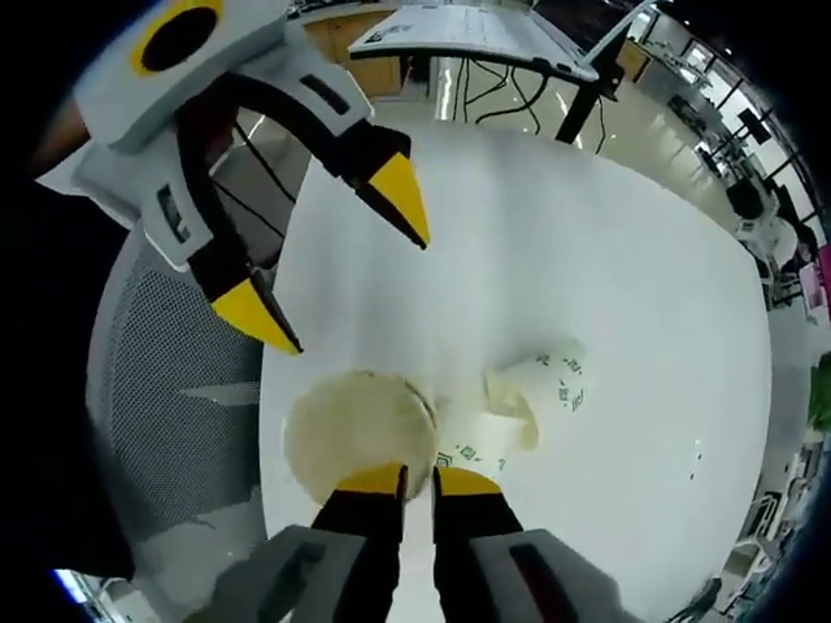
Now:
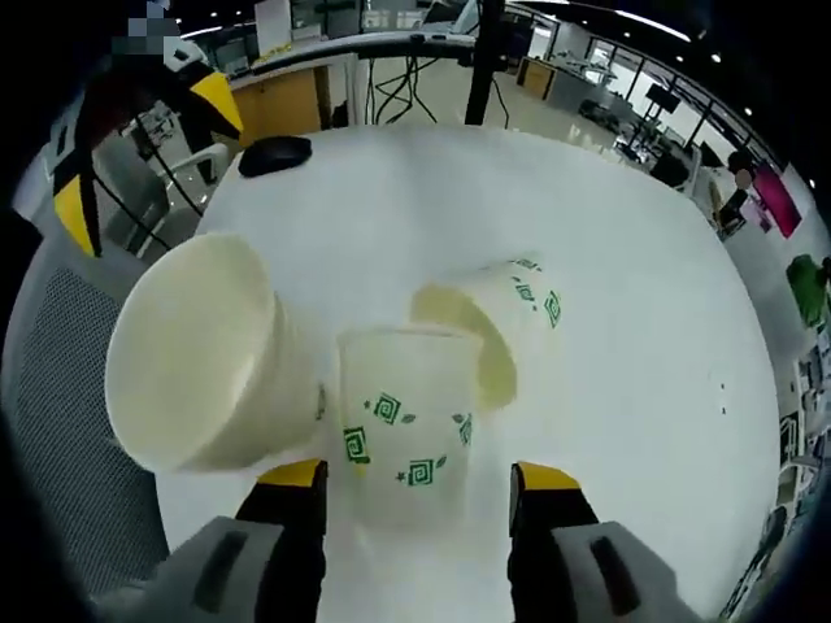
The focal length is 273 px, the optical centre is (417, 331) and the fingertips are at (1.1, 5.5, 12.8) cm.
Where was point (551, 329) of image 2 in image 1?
[574, 411]
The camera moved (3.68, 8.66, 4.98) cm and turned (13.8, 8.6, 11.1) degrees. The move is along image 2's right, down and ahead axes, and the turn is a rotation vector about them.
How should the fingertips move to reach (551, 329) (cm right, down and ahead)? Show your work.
In image 1: (574, 411)
Lens distortion: too large to triangulate
Depth by eye ≈ 13.5 cm
Right of the camera ≈ 7.3 cm
Down from the camera ≈ -0.1 cm
From the fingertips = (right, down, depth) − fingertips = (7.3, -0.1, 13.5) − (1.1, 5.5, 12.8) = (6.2, -5.6, 0.7) cm
Between the fingers? no
